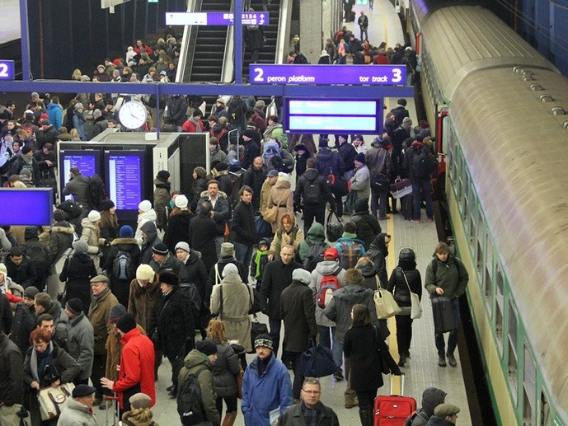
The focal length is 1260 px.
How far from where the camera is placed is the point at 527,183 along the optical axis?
906 centimetres

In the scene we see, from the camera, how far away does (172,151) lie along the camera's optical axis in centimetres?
1974

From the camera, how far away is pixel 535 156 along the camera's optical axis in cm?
953

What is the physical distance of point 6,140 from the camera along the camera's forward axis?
2211cm

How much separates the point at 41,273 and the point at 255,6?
2533cm

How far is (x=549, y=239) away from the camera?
299 inches

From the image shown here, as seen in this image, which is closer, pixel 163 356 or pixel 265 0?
pixel 163 356

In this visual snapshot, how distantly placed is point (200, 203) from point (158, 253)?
2.78 m

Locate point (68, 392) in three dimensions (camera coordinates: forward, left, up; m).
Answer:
(10.50, 1.80, -1.50)

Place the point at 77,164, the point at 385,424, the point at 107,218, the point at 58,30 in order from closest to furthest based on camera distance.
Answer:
the point at 385,424 → the point at 107,218 → the point at 77,164 → the point at 58,30

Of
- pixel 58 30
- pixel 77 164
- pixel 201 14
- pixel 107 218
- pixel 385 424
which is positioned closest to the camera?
pixel 385 424

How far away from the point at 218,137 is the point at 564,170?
1547 cm

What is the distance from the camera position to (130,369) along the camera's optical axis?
419 inches

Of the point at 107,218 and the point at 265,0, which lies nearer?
the point at 107,218

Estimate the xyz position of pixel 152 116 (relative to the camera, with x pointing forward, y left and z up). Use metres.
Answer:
(33.05, 3.44, 2.53)

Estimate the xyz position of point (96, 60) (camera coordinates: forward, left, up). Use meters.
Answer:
(43.24, 6.46, 5.24)

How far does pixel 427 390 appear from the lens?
8957mm

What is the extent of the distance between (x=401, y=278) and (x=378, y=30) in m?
48.3

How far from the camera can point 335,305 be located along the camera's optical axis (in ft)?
39.6

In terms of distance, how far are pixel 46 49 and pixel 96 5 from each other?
6.52 m

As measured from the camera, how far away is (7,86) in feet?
67.3

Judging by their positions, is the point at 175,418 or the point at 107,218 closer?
the point at 175,418

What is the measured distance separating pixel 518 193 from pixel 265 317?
679 cm
